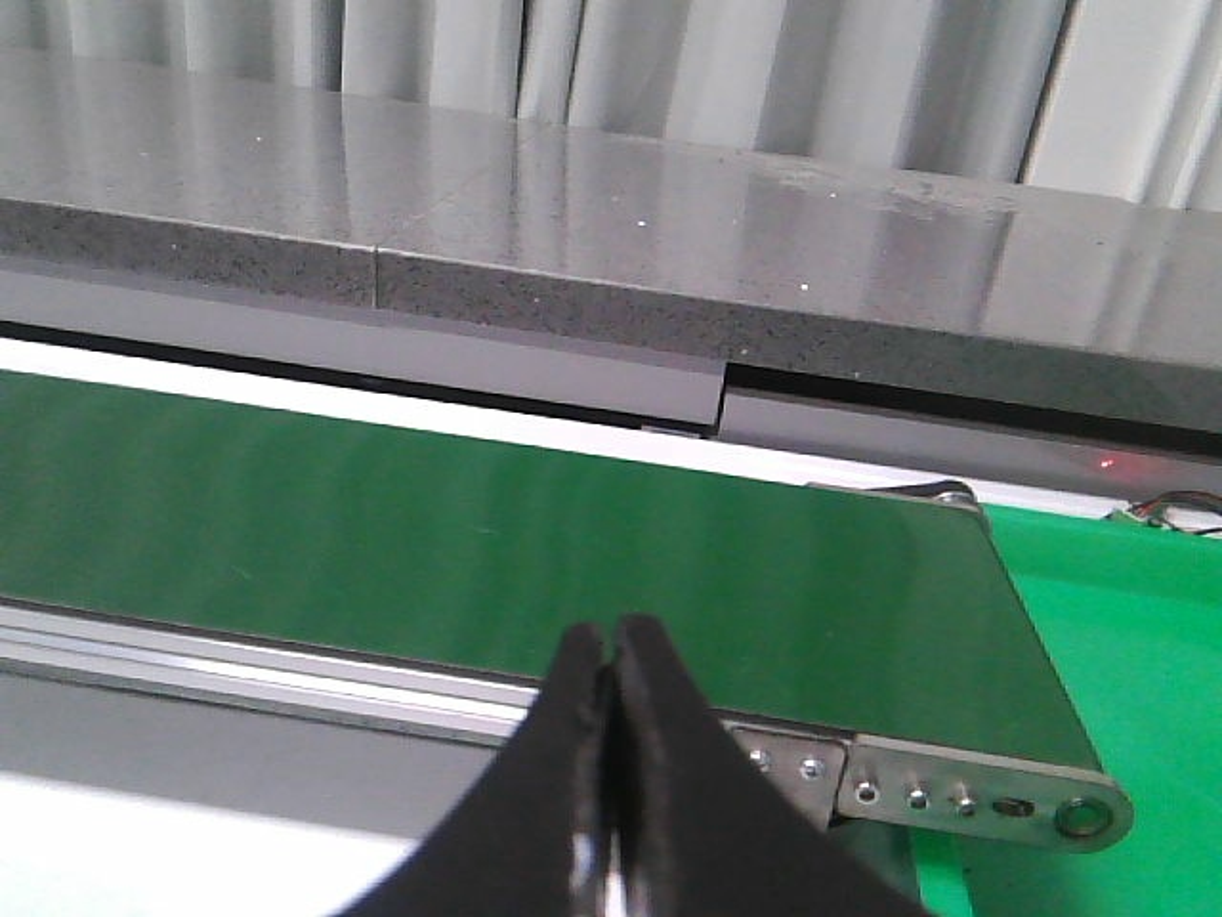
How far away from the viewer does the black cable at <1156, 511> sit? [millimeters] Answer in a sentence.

The distance from the camera to the black cable at <1156, 511> is 563 millimetres.

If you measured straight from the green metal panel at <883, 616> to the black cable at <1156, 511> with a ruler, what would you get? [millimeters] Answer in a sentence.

The distance separating the green metal panel at <883, 616> and the black cable at <1156, 511> is roughly 327 millimetres.

